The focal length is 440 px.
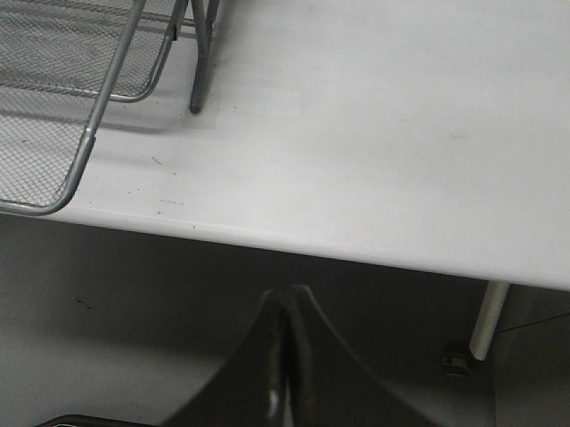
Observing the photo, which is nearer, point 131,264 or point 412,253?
point 412,253

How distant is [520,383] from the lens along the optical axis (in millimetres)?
886

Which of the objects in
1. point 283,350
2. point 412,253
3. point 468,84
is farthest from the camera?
point 468,84

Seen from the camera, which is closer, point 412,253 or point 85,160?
point 85,160

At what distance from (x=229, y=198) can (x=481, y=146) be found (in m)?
0.230

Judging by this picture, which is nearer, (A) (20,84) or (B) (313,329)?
(B) (313,329)

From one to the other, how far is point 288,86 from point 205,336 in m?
0.811

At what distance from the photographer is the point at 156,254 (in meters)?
1.149

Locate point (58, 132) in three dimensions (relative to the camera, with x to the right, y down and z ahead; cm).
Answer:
(-19.8, -6.2, 39.2)

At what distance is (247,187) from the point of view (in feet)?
1.233

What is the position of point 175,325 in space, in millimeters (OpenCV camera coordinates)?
(-264, 300, 1083)

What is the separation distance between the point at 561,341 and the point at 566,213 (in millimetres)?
481

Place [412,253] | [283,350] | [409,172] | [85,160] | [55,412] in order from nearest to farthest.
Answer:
[283,350], [85,160], [412,253], [409,172], [55,412]

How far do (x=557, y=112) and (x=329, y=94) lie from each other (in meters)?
0.213

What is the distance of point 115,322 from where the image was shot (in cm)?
108.7

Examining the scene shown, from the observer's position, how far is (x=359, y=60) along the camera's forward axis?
0.432m

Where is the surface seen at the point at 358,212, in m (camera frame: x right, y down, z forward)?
(0.064, 0.008, 0.370)

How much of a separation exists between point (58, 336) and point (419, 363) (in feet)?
2.855

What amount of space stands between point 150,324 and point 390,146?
881mm

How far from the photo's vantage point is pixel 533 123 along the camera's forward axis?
409 millimetres

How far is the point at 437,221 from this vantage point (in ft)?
1.207

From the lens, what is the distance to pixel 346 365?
76 mm

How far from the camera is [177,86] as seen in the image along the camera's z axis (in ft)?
1.360
